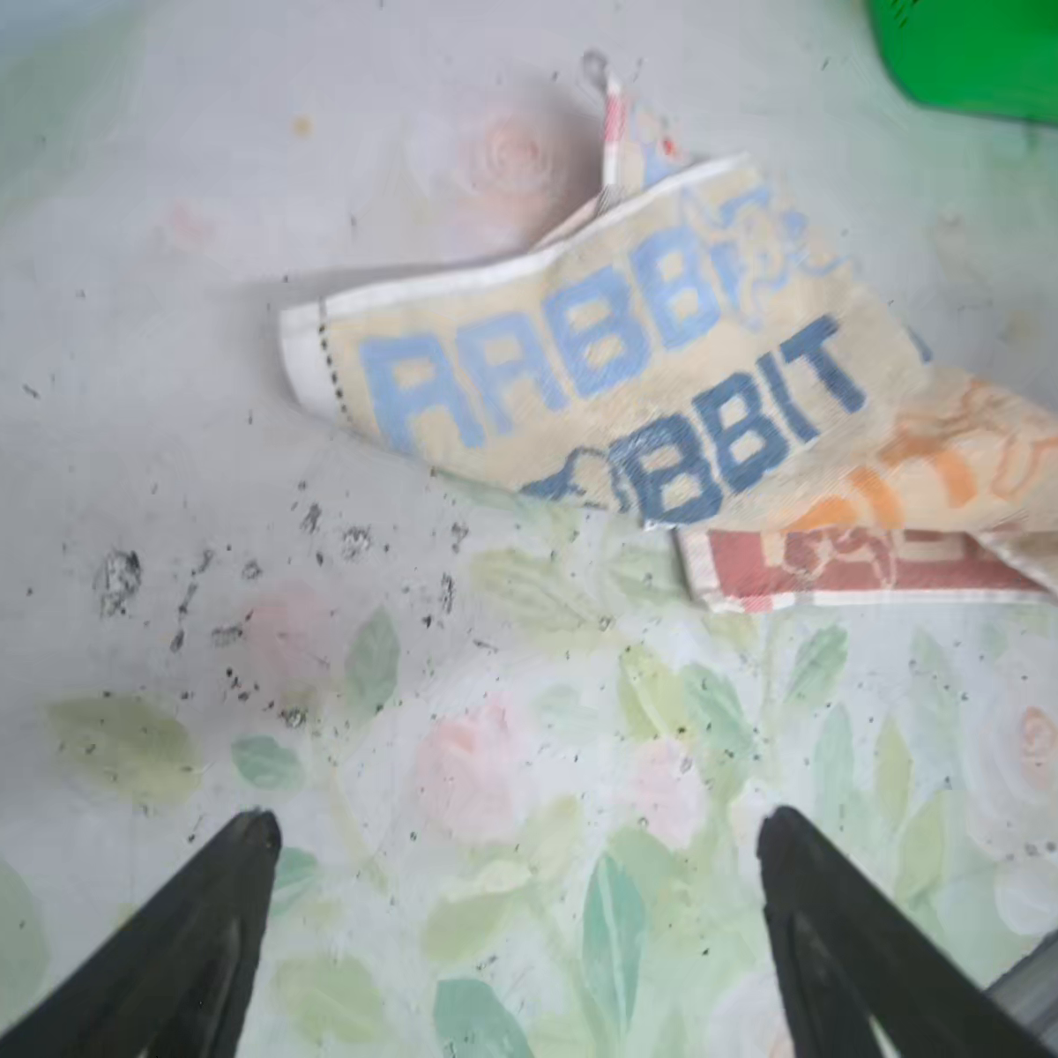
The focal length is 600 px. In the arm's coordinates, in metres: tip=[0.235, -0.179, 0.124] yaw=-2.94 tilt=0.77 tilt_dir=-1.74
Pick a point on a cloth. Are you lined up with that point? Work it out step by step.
Cloth: at (674, 368)
Going straight down, the gripper lands at: (402, 755)
Offset right in the image ~ 0.101 m
Offset up in the image ~ 0.136 m
Image right, in the arm's axes = (cos(yaw), sin(yaw)) = (cos(-2.94), sin(-2.94)) = (-0.980, -0.200)
Image up, in the arm's axes = (-sin(yaw), cos(yaw)) = (0.200, -0.980)
Move = offset right * image right + offset up * image up = 0.101 * (-0.980, -0.200) + 0.136 * (0.200, -0.980) = (-0.072, -0.153) m
Goal = tip + move = (0.235, -0.179) + (-0.072, -0.153) = (0.163, -0.332) m
Distance to move = sqrt((-0.072)**2 + (-0.153)**2) = 0.169 m
Lined up (within 0.02 m)? 0.169 >= 0.02, so no
